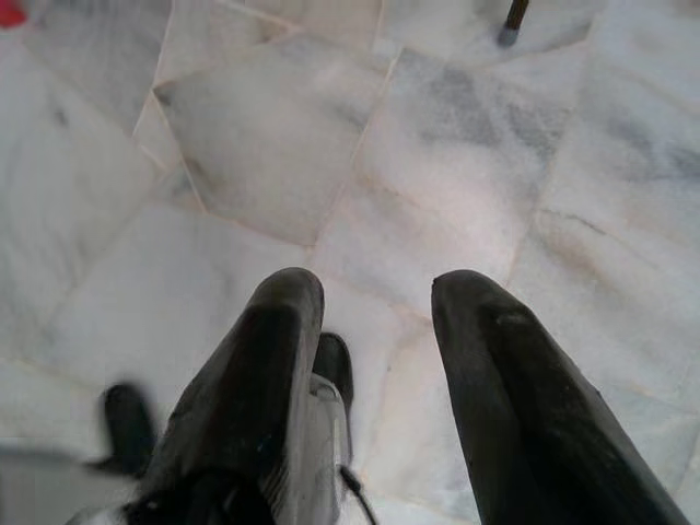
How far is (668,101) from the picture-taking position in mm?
627

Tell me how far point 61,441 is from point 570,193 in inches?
31.92

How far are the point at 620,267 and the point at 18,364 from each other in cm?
88.0

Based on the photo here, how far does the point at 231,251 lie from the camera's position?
2.088 ft

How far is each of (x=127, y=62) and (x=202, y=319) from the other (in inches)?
15.95

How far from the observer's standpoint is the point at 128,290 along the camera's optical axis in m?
0.64

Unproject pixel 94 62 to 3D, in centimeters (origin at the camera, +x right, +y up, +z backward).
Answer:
(-38.1, 29.3, -66.8)

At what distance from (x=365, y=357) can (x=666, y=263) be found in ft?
1.47

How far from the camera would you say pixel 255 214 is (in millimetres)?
638

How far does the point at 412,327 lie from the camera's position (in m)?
0.62

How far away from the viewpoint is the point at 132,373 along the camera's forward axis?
0.63 meters

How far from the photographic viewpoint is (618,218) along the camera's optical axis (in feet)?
2.04

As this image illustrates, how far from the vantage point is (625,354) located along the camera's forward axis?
617mm

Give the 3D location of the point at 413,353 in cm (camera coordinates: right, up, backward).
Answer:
(9.5, -13.8, -61.9)

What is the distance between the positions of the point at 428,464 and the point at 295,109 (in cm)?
54.0

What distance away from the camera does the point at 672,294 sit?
2.025 ft

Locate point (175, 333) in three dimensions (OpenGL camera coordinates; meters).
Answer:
(-0.245, -0.111, -0.632)

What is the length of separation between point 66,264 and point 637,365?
0.84 meters
